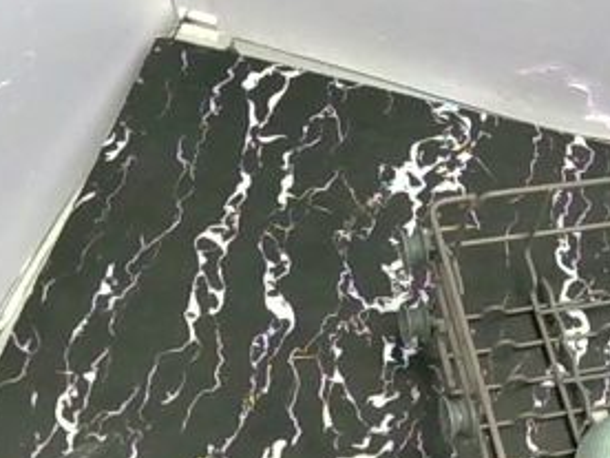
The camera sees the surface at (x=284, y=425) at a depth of 590 mm.
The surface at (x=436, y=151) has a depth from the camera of 730 mm.
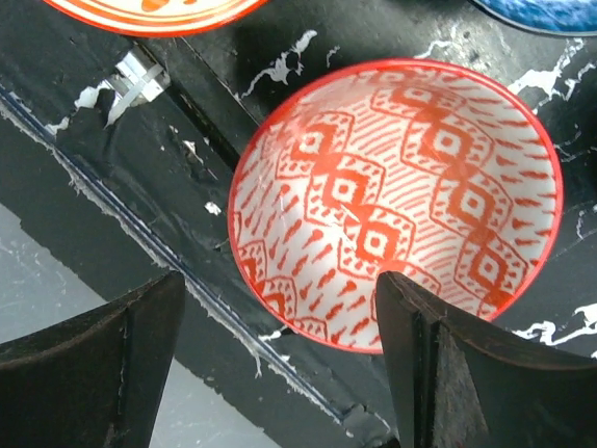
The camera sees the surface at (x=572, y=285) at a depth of 220 mm.
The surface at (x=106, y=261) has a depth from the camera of 232 mm.
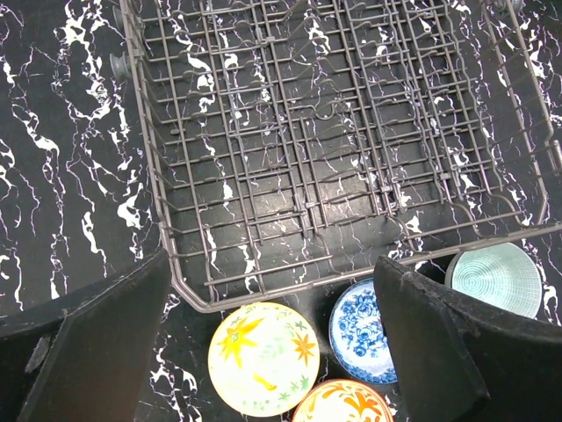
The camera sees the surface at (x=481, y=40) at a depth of 496 mm.
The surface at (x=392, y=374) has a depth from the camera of 388 mm.
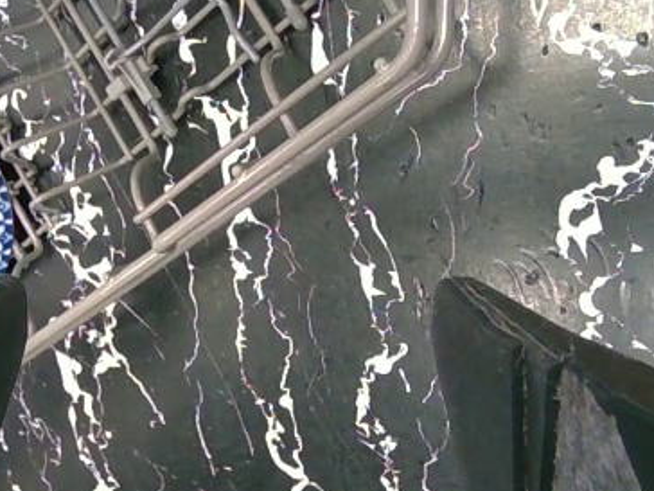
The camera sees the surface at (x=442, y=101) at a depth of 291 mm.
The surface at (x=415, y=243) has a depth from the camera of 310 mm.
